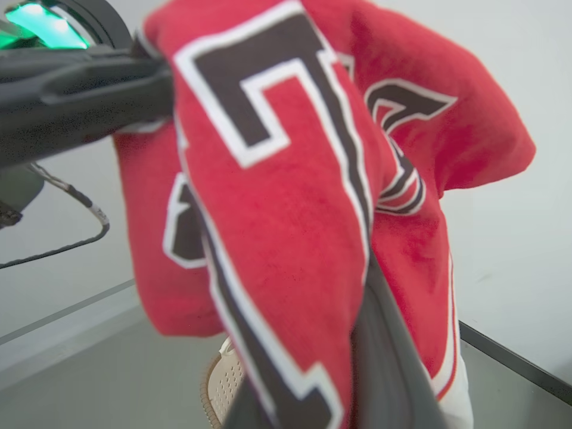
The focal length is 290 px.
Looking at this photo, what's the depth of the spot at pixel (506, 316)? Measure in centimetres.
approximately 52.8 cm
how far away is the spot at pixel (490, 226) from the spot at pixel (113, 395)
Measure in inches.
approximately 31.1 in
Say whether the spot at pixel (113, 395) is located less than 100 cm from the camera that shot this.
yes
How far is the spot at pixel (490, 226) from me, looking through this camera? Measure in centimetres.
approximately 50.1 cm
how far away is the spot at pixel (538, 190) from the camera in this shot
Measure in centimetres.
approximately 42.5 cm
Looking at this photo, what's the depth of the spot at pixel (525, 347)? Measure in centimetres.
approximately 51.7 cm
